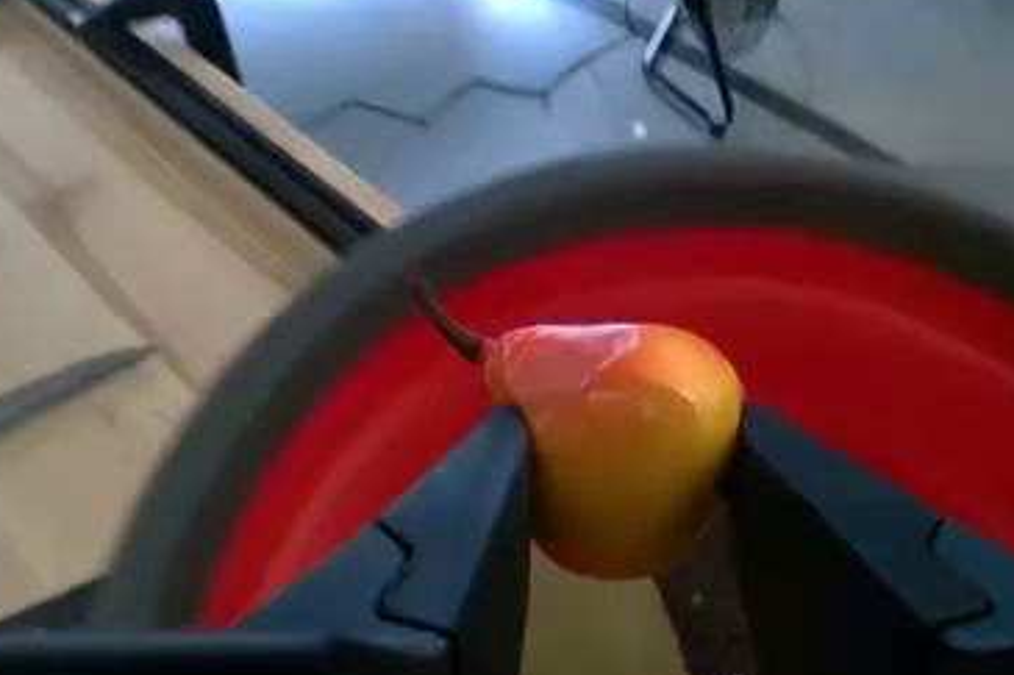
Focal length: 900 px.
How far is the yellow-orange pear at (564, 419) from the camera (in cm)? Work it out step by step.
Physical size ≈ 2.7 cm
Opposite edges: (542, 548), (581, 326)
Size in the image = √((581 - 542)² + (548 - 326)²) = 225 px
Depth = focal length × physical size / size in the image = 900 × 2.7 / 225 = 10.8 cm
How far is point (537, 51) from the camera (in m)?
2.011
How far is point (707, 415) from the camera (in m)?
0.100
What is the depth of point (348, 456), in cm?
16.5
